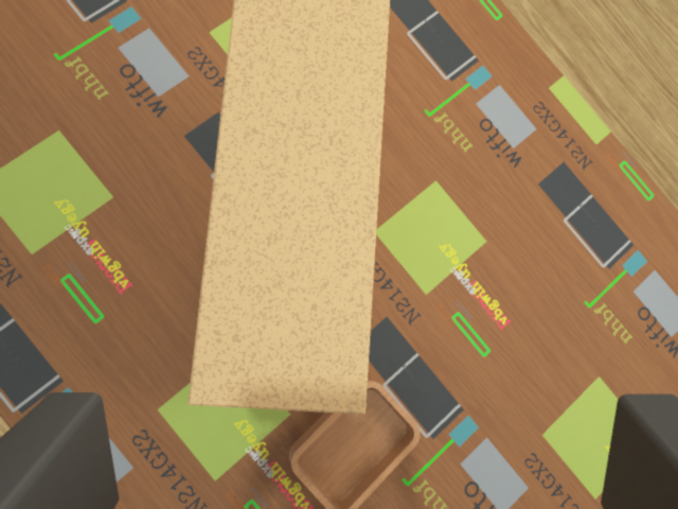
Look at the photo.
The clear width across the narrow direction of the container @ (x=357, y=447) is 5.7 centimetres.
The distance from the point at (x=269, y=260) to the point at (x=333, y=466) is 29.3 centimetres.
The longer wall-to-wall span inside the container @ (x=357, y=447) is 8.8 centimetres.
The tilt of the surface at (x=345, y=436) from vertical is 90°.
